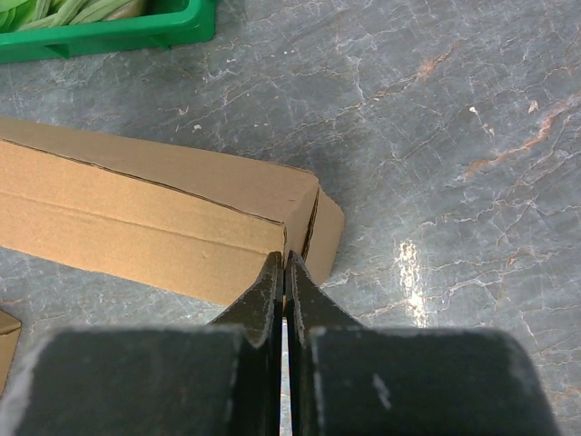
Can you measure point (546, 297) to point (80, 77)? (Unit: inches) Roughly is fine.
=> 21 inches
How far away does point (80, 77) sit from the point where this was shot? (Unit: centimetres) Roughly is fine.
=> 41 centimetres
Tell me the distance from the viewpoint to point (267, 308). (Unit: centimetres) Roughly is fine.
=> 9 centimetres
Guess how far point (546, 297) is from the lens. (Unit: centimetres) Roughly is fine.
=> 30 centimetres
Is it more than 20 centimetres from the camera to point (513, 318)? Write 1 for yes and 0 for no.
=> 1
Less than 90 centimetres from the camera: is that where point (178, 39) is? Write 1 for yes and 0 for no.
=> 1
